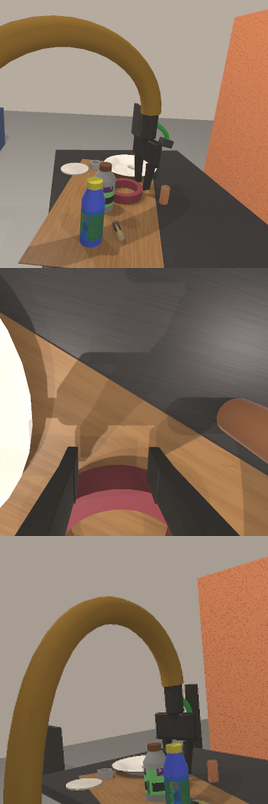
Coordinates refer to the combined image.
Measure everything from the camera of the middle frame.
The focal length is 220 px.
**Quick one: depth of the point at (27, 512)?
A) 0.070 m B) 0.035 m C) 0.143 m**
C

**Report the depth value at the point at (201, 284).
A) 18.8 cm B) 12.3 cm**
B

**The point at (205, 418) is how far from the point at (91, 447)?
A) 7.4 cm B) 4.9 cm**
A

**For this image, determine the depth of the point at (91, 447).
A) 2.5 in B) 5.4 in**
B

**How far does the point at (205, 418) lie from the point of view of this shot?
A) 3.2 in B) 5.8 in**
B

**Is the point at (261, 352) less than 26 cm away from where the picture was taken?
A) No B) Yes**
B

